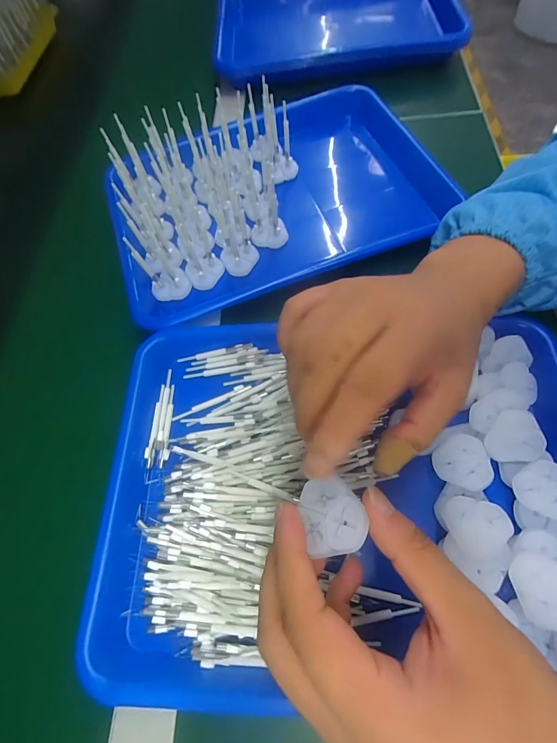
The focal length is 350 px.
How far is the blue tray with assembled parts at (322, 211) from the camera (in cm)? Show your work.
Endpoints: (128, 302), (456, 185)
True span ≈ 36.9 cm
Span in pixels = sqrt((456 - 128)^2 + (302 - 185)^2) = 348 px
Depth = focal length * true span / span in pixels = 350 * 36.9 / 348 = 37.1 cm
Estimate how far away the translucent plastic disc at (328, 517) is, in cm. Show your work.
Endpoints: (334, 475), (334, 557)
True span ≈ 3.9 cm
Span in pixels = 557 - 475 = 82 px
Depth = focal length * true span / span in pixels = 350 * 3.9 / 82 = 16.6 cm
